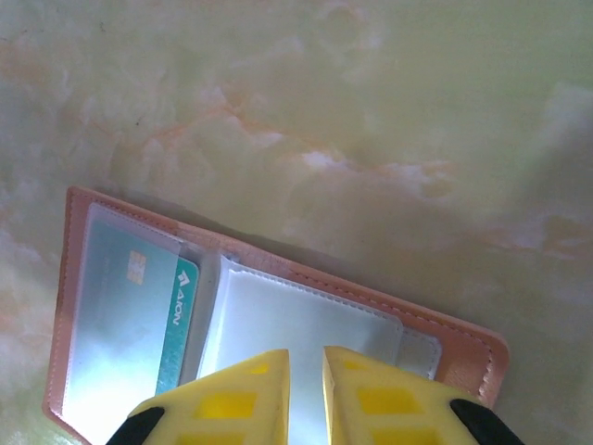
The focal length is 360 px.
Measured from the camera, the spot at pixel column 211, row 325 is 12.0 cm away.
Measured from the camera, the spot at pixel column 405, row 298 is 9.7 cm away.
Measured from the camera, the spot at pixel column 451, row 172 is 9.0 cm away.
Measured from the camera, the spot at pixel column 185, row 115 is 12.5 cm away.
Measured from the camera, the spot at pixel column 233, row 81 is 11.6 cm away.
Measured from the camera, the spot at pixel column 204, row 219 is 12.4 cm away.
